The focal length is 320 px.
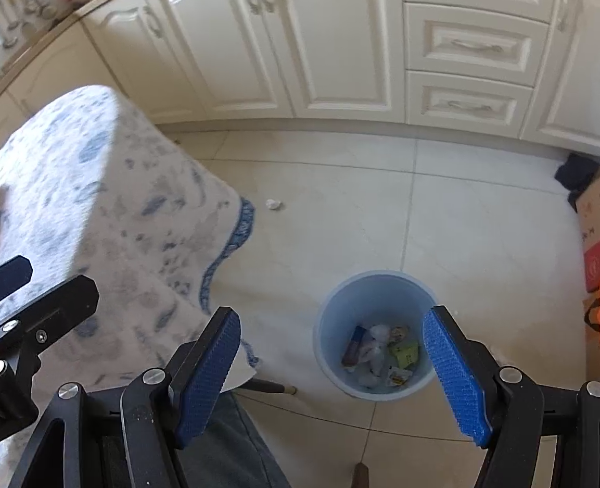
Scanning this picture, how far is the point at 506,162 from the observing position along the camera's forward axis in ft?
2.928

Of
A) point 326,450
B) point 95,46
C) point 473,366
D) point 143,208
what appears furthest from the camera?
point 95,46

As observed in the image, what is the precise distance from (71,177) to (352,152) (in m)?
0.946

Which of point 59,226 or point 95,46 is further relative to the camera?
point 95,46

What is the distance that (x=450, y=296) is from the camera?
2.472 feet

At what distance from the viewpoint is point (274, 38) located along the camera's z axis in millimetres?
803

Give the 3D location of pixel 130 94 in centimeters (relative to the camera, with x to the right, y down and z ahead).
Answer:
(-76.1, -63.9, 116.0)

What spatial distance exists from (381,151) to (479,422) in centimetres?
105.7

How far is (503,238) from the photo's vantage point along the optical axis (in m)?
0.783

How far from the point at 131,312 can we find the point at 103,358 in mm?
45

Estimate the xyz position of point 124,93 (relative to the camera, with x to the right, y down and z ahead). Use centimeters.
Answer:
(-80.3, -65.0, 116.3)

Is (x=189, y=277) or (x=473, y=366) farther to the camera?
(x=189, y=277)

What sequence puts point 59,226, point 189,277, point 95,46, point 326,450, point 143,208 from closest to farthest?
1. point 59,226
2. point 143,208
3. point 189,277
4. point 326,450
5. point 95,46

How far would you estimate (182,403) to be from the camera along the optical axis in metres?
0.069

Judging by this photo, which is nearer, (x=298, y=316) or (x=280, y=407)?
(x=280, y=407)

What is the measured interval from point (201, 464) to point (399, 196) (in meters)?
0.856

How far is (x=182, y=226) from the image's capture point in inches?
12.68

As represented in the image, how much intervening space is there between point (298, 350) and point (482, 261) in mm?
546

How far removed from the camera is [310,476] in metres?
0.624

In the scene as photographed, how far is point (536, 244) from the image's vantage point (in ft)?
2.446

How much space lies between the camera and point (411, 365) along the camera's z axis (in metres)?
0.673

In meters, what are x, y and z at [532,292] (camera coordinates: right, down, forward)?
(0.618, 0.142, 0.690)

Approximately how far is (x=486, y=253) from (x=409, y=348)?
0.349 meters
